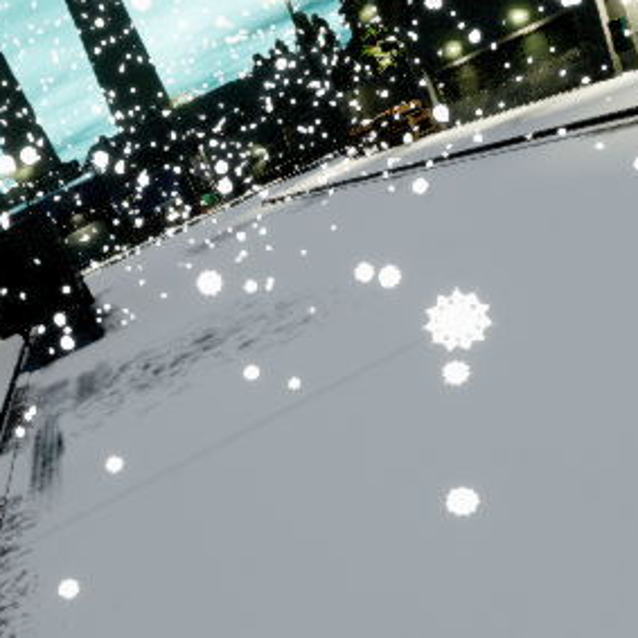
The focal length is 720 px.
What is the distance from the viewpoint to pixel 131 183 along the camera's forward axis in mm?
70301

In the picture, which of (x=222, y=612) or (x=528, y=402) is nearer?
(x=222, y=612)

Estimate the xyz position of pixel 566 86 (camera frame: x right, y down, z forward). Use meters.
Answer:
(8.59, -8.17, 28.96)

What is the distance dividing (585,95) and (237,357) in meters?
17.0

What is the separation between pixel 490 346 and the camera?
7.95 metres

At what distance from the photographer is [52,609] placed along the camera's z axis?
19.0 ft

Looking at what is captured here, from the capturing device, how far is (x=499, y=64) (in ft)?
104

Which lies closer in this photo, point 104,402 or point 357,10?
point 104,402

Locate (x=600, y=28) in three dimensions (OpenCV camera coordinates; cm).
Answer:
(874, -918, 2628)

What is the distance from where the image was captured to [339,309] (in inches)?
476

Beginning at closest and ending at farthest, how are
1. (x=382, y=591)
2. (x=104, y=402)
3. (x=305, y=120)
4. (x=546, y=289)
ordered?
1. (x=382, y=591)
2. (x=546, y=289)
3. (x=104, y=402)
4. (x=305, y=120)

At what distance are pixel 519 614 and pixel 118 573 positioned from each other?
3561mm

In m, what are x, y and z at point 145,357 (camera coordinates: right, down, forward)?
(-3.77, 0.84, 15.03)

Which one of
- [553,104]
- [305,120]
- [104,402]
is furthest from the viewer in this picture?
[305,120]

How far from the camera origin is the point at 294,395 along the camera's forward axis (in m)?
8.84

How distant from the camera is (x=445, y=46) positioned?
34186 mm

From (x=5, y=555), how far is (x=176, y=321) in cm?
1070

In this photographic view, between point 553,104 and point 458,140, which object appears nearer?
point 553,104

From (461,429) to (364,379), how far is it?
7.31 ft

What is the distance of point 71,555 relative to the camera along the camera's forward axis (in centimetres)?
675

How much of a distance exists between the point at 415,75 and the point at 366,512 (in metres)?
33.9

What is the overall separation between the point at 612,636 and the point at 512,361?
3.88m

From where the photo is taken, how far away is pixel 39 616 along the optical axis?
18.9 ft
